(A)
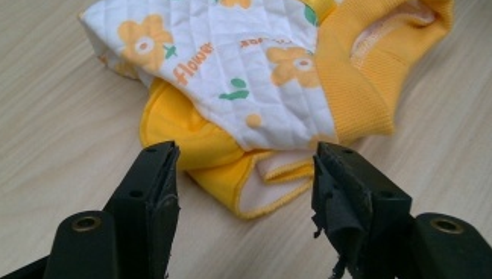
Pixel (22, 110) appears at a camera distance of 18 cm.
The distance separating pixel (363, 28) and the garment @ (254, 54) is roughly 7 cm.
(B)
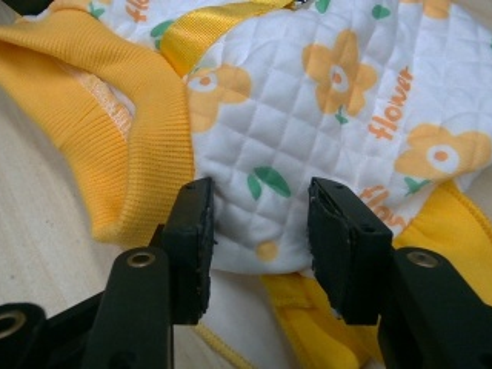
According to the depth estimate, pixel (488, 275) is 10 cm from the camera.
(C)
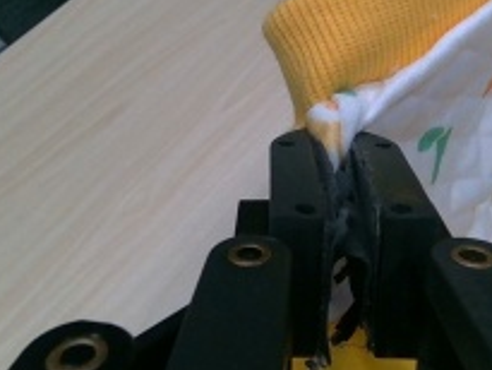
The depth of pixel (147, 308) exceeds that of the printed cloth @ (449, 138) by 13 cm.
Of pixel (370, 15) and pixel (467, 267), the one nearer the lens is pixel (467, 267).
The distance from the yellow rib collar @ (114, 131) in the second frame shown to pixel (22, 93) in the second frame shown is 4 cm.
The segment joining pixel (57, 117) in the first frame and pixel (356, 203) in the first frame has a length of 17 cm.
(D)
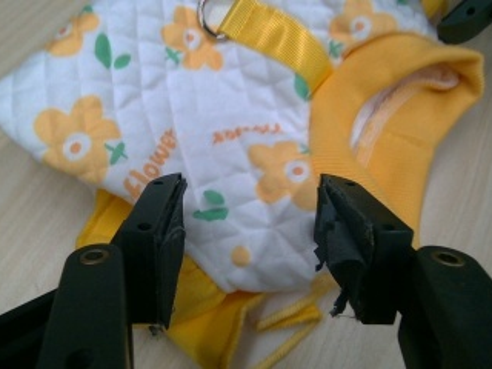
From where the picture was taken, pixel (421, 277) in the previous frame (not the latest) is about 8 cm away.
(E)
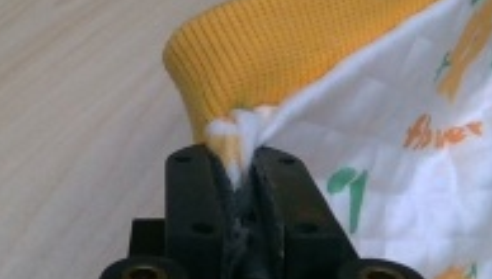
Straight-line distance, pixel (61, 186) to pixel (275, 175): 13 cm.
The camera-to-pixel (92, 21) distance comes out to 24 cm.
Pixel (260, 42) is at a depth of 10 cm.
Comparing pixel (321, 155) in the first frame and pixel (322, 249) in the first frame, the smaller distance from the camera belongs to pixel (321, 155) in the first frame.
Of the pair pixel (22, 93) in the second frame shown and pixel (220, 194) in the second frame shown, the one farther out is pixel (22, 93) in the second frame shown.
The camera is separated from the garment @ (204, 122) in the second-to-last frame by 11 cm.
